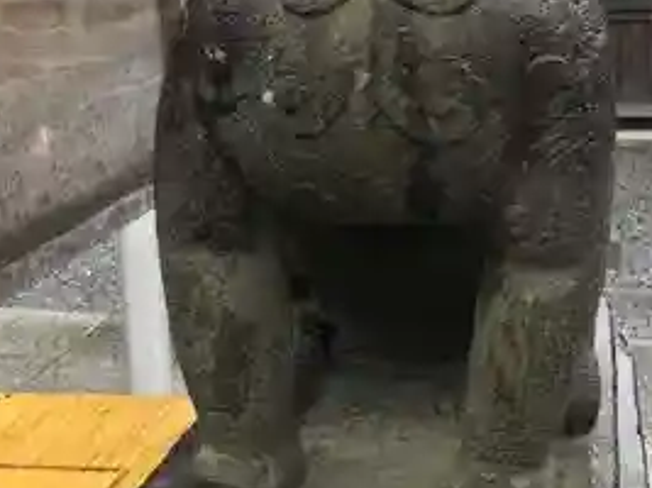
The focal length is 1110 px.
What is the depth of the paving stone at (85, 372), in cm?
312.4
